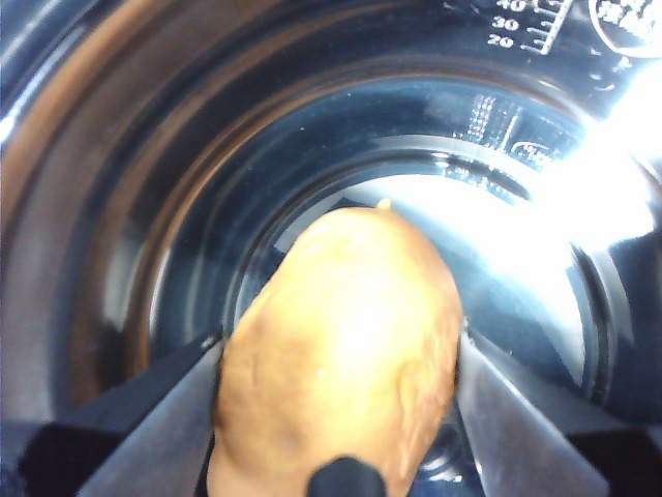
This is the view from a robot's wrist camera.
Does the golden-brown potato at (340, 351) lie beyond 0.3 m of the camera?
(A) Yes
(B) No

(B) No

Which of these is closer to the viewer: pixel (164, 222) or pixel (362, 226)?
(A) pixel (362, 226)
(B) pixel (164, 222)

(A) pixel (362, 226)

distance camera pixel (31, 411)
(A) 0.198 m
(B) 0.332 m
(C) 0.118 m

(C) 0.118 m

